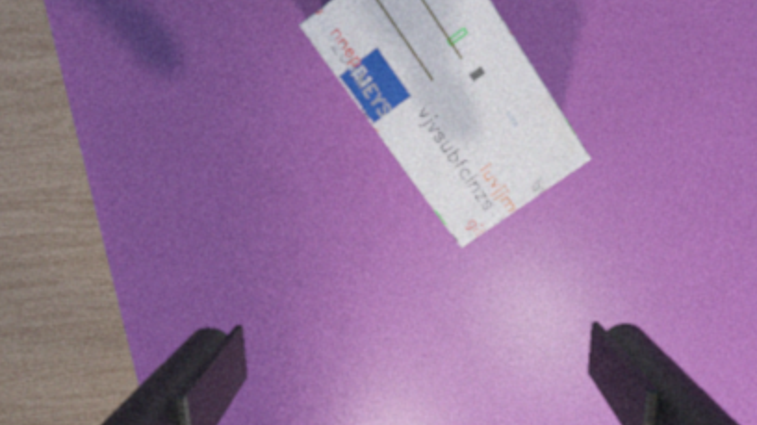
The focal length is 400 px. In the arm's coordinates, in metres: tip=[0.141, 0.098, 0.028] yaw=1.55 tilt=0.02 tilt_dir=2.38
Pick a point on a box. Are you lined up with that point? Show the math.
Box: pixel (446, 84)
Where the gripper would land: (414, 226)
Gap right in the image ≈ 0.014 m
Gap up in the image ≈ 0.077 m
Image right, in the arm's axes = (cos(yaw), sin(yaw)) = (cos(1.55), sin(1.55)) = (0.021, 1.000)
Image up, in the arm's axes = (-sin(yaw), cos(yaw)) = (-1.000, 0.021)
Move = gap right × image right + gap up × image up = 0.014 × (0.021, 1.000) + 0.077 × (-1.000, 0.021) = (-0.077, 0.016) m
Target = tip + move = (0.141, 0.098) + (-0.077, 0.016) = (0.064, 0.114) m
Length of the move = √((-0.077)² + 0.016²) = 0.079 m
Lined up (within 0.02 m)? 0.079 ≥ 0.02, so no
